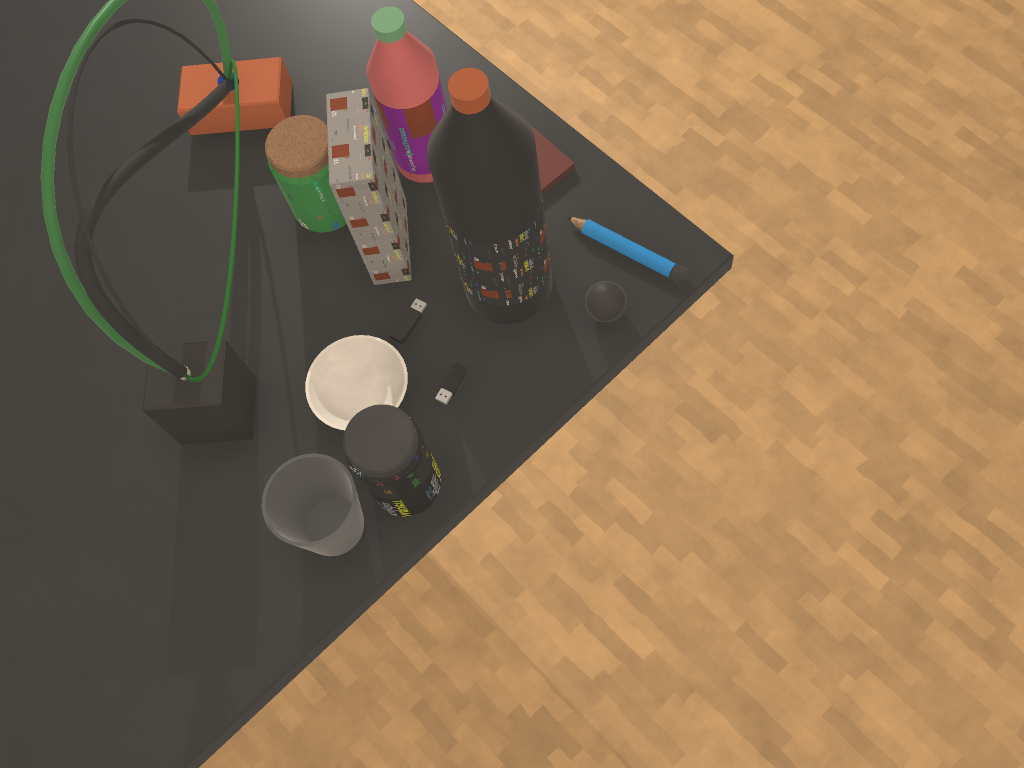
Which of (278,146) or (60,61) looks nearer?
(278,146)

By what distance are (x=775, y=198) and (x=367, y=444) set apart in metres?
1.175

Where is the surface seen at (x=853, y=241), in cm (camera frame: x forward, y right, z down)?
(178.5, 57.5, -24.0)

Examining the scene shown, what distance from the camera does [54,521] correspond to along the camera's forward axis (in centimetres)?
101.1

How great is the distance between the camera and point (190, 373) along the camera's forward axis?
37.53 inches

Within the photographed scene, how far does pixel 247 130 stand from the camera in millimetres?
1171

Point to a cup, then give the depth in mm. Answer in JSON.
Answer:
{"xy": [314, 505], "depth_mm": 987}

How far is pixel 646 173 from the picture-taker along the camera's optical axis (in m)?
1.875

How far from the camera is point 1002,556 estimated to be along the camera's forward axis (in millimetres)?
1561

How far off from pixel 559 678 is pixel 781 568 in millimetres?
369

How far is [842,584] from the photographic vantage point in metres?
1.567

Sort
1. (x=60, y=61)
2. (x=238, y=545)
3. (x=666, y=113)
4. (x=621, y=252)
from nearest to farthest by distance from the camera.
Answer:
(x=238, y=545)
(x=621, y=252)
(x=60, y=61)
(x=666, y=113)

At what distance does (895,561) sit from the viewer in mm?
1572

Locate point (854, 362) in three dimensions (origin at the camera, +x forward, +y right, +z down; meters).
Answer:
(1.700, 0.549, -0.034)

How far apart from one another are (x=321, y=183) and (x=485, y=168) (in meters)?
0.266

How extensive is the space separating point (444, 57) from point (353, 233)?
30.8 centimetres

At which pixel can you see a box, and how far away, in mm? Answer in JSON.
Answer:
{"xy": [367, 185], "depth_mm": 918}

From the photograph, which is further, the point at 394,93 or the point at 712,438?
the point at 712,438

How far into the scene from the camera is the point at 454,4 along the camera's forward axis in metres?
2.066
